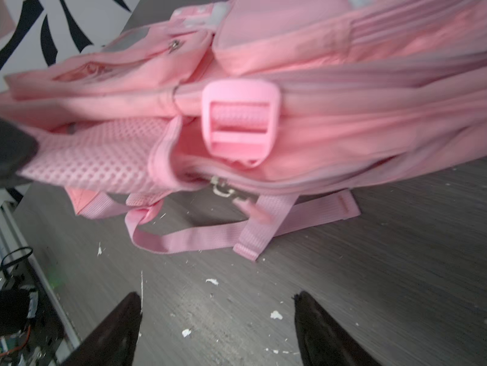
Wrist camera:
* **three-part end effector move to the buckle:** 0.1 inches right, 2.7 inches up, 1.4 inches forward.
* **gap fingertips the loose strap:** 7.0 inches.
